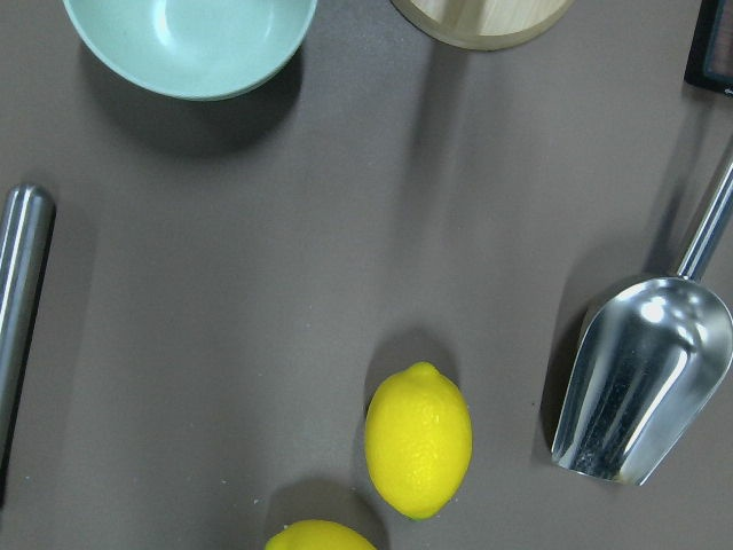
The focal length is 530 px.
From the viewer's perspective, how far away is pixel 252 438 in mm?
345

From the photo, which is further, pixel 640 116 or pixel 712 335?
pixel 640 116

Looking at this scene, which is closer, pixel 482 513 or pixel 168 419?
pixel 168 419

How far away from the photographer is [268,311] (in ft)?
1.126

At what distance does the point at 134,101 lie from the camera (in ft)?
1.084

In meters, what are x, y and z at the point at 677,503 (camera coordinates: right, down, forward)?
(0.222, 0.165, 0.377)

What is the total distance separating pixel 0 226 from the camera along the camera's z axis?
1.025 feet

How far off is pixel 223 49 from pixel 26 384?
9.53 inches

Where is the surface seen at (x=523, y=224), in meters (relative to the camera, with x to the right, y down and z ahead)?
(0.106, -0.033, 0.358)

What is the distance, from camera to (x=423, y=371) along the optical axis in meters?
0.315

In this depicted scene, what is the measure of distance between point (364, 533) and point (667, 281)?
0.831ft

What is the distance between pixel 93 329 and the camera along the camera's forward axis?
33.3 cm

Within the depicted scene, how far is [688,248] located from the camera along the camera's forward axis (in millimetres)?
325

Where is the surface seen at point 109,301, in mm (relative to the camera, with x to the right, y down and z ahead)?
(-163, 18, 333)

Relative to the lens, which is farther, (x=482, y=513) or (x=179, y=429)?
(x=482, y=513)

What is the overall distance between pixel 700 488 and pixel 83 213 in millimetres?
461

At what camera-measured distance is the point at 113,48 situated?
0.289 metres

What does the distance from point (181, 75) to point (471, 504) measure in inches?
13.19

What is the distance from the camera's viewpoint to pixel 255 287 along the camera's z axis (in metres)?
0.342

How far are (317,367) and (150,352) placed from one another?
0.106 meters

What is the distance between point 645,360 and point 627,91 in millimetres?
182
